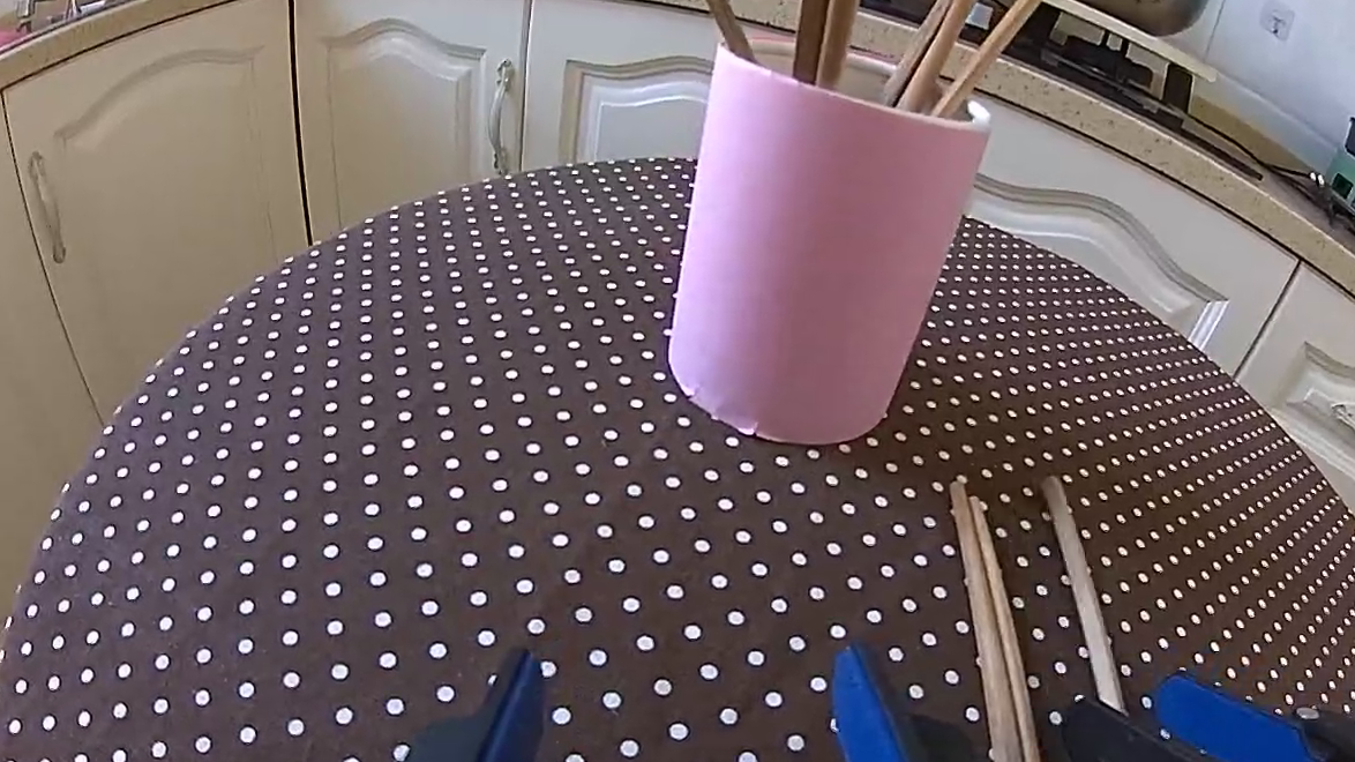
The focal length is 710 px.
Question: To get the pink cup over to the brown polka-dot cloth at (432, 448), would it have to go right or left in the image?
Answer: Left

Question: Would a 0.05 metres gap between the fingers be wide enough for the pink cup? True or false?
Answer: False

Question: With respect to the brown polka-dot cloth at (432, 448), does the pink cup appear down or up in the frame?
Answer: Up

